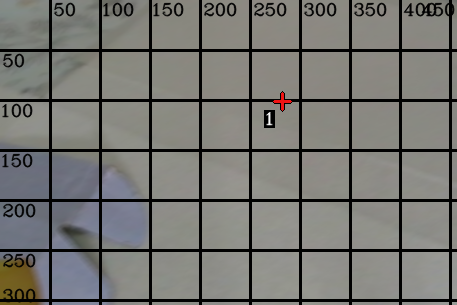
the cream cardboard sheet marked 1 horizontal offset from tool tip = right: 0.6 inches
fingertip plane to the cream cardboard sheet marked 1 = 4.9 inches
